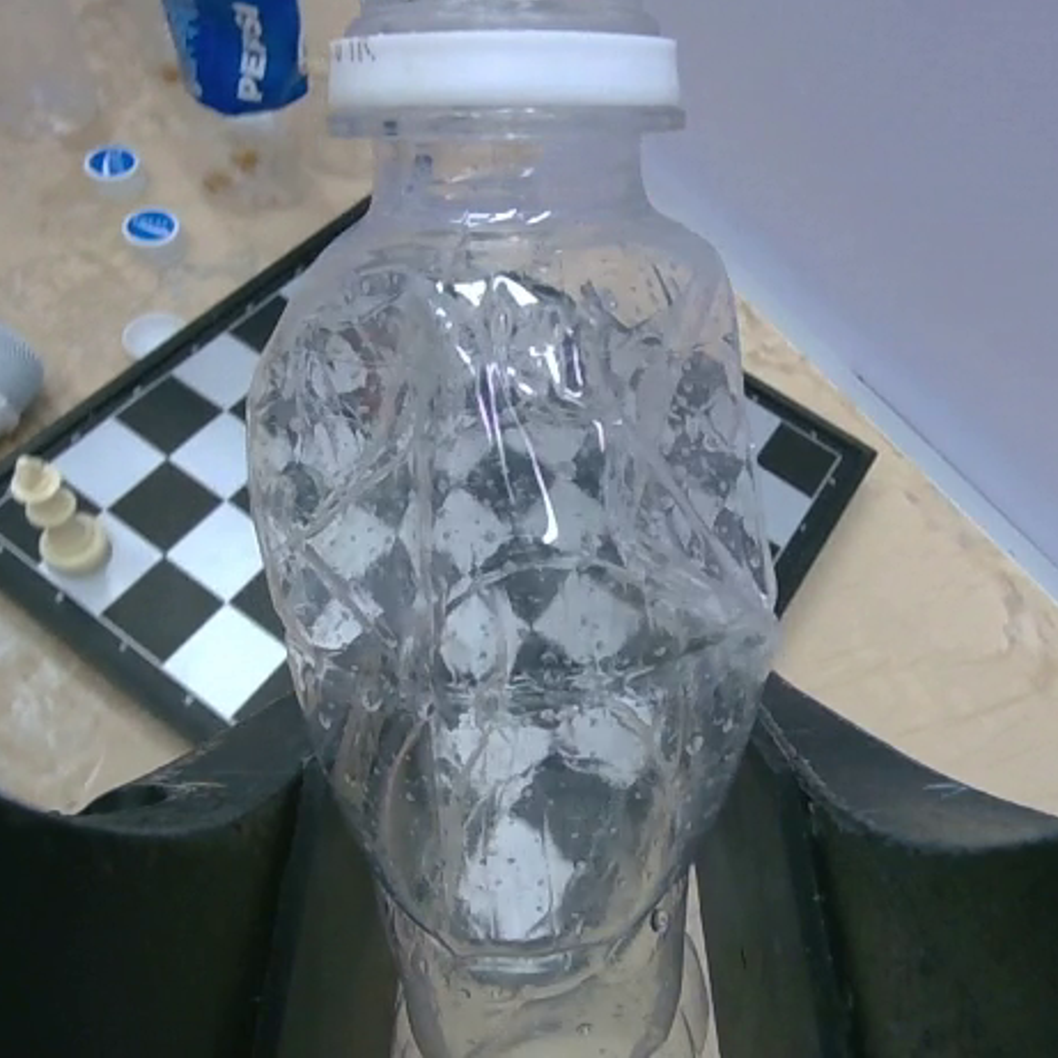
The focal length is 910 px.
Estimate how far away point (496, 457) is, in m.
0.072
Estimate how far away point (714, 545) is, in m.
0.079
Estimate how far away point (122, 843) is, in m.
0.045
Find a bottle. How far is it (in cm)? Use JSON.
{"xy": [230, 3], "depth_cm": 41.8}
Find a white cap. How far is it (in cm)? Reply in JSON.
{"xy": [480, 69], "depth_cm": 6.8}
